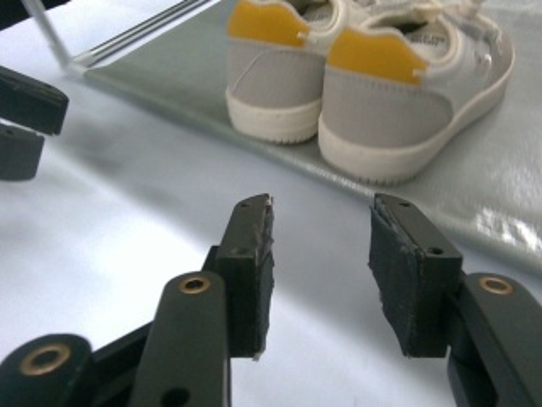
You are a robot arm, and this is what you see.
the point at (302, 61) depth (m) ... 0.180
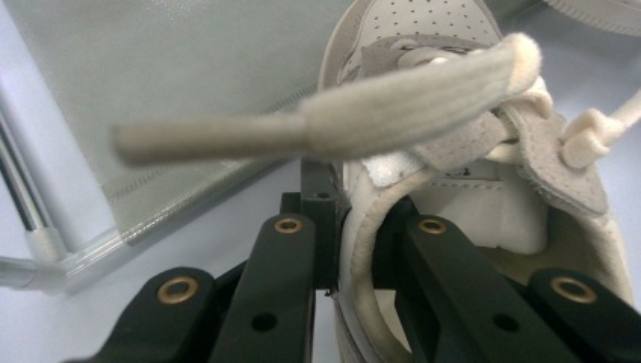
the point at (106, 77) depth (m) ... 0.174
